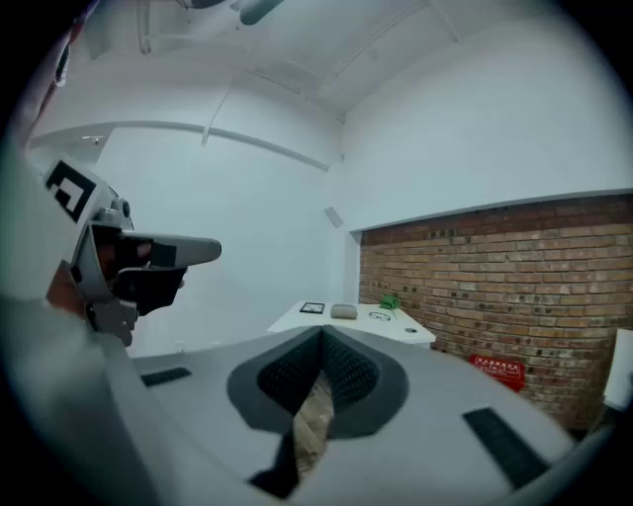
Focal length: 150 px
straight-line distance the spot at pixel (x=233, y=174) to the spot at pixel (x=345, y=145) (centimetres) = 135
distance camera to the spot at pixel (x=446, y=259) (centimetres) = 84
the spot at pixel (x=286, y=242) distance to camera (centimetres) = 129
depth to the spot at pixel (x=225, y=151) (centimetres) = 101
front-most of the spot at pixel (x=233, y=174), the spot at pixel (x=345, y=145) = spot at pixel (x=233, y=174)
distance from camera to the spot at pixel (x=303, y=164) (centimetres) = 142
